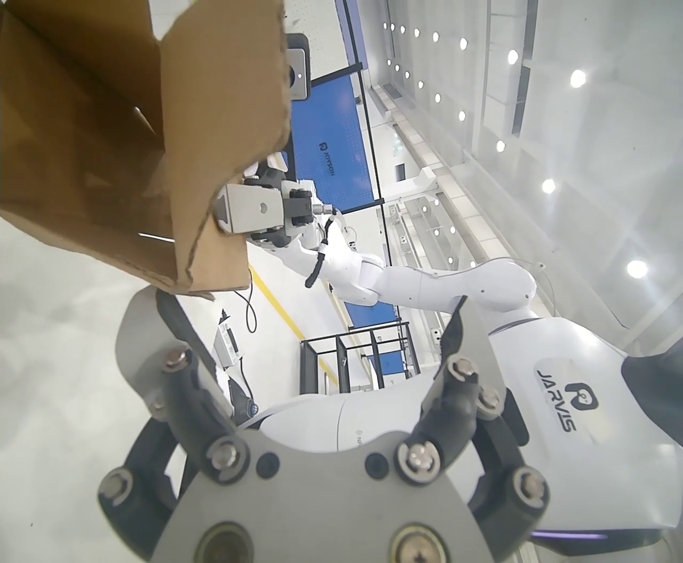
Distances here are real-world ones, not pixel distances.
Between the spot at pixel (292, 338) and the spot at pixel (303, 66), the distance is 2426 mm.
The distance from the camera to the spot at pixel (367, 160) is 3048 mm.
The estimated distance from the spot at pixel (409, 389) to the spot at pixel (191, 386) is 436 mm.
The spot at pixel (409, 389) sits 437 mm from the camera.
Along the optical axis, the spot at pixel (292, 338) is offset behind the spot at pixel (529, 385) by 2177 mm.
